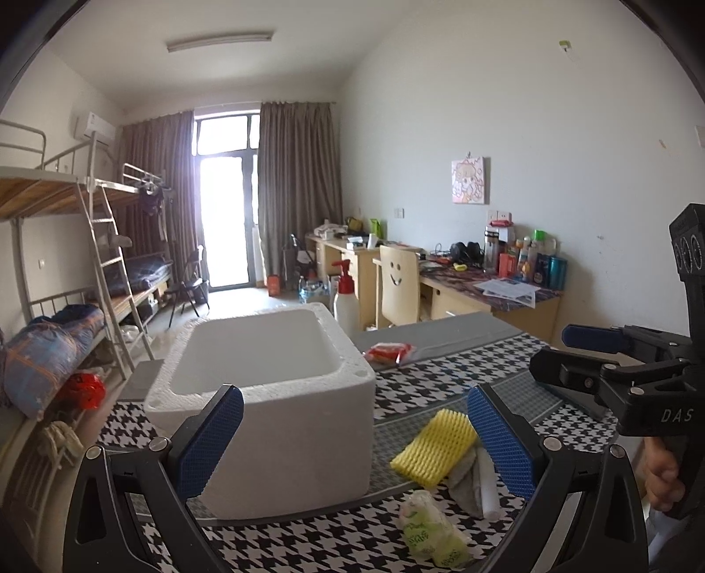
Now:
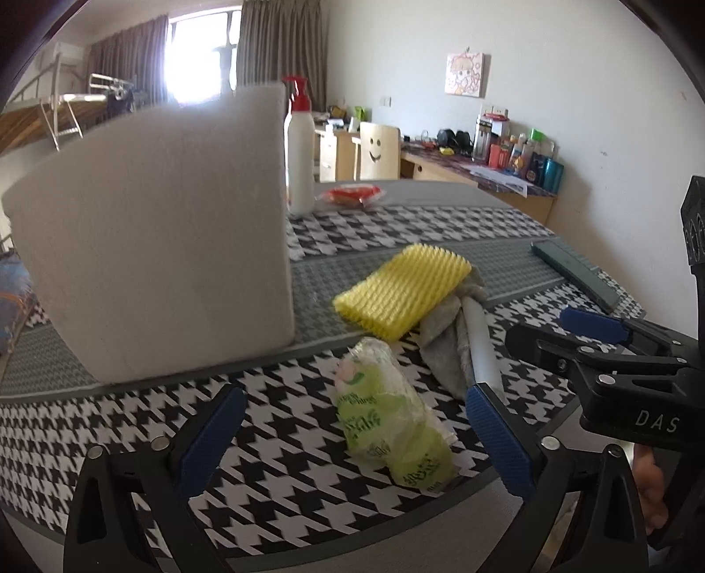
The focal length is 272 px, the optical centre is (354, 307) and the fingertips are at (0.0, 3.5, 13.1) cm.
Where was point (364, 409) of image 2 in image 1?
[418, 530]
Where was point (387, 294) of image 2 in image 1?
[427, 458]
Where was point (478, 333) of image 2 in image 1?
[486, 479]
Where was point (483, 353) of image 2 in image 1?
[488, 490]
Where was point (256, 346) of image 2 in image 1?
[345, 497]
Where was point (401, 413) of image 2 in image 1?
[439, 531]
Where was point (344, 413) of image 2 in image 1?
[407, 534]
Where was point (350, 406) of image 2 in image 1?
[410, 529]
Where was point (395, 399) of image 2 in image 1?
[436, 524]
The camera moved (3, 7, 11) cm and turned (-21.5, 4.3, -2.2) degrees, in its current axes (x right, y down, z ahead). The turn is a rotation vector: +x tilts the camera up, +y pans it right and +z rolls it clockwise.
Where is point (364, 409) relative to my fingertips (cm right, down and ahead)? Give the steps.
Match in image 1: (418, 530)
Lens distortion: too large to triangulate
Estimated depth ~ 12.8 cm
Right of the camera ~ 0.5 cm
Down from the camera ~ 5.0 cm
From the fingertips = (right, down, depth) - fingertips = (0.5, 5.0, 12.8) - (0.0, 3.5, 13.1) = (0.5, 1.5, -0.3) cm
Would the fingertips close on that exact spot? maybe
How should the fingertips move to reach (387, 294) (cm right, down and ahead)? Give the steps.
Match in image 1: (427, 458)
Lens distortion: too large to triangulate
Estimated depth ~ 20.2 cm
Right of the camera = (x - centre x) * depth / focal length = (387 - 354) * 20.2 / 272 = 2.5 cm
Down from the camera = (y - centre y) * depth / focal length = (294 - 307) * 20.2 / 272 = -1.0 cm
From the fingertips = (right, down, depth) - fingertips = (2.5, -1.0, 20.2) - (0.0, 3.5, 13.1) = (2.5, -4.5, 7.1) cm
Would the fingertips close on that exact spot? no
